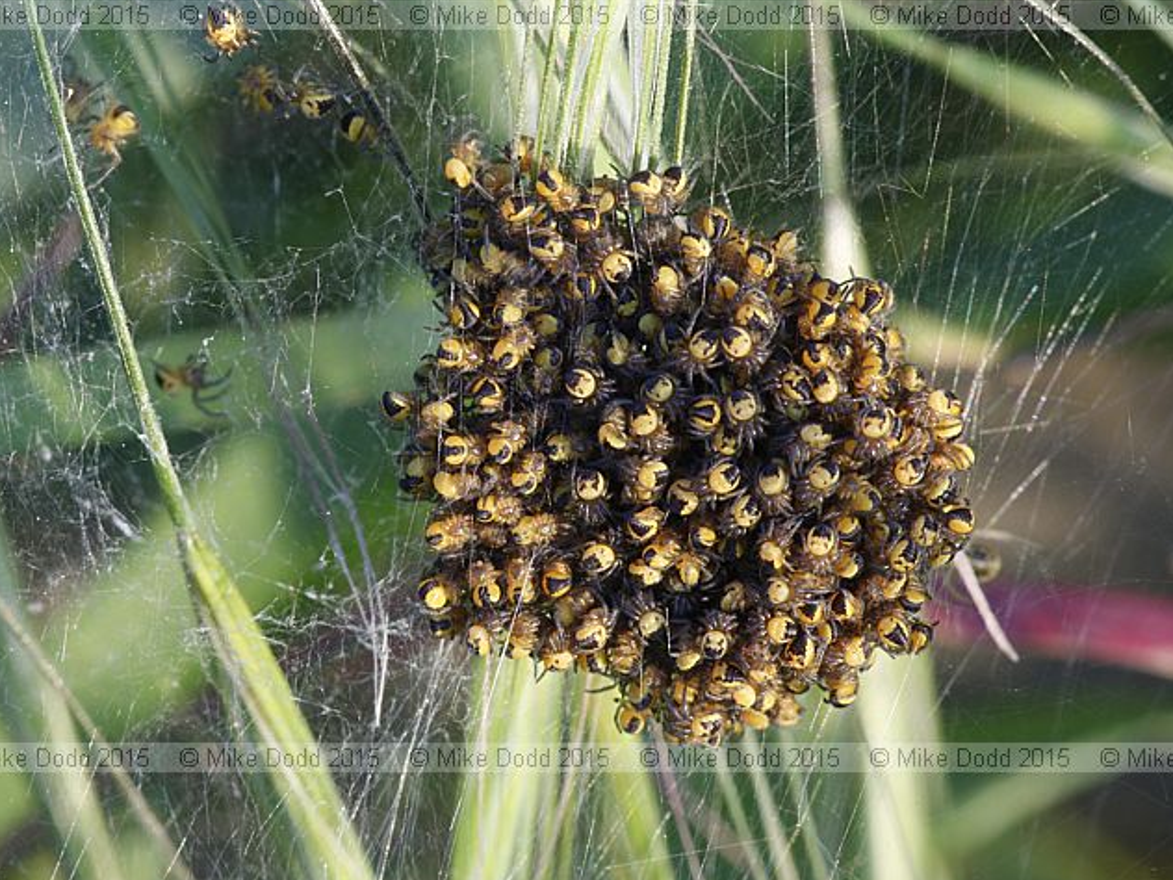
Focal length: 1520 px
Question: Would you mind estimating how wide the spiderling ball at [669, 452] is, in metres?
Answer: Around 0.025 m across.

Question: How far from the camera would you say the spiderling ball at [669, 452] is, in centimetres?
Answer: Around 5.9 cm.

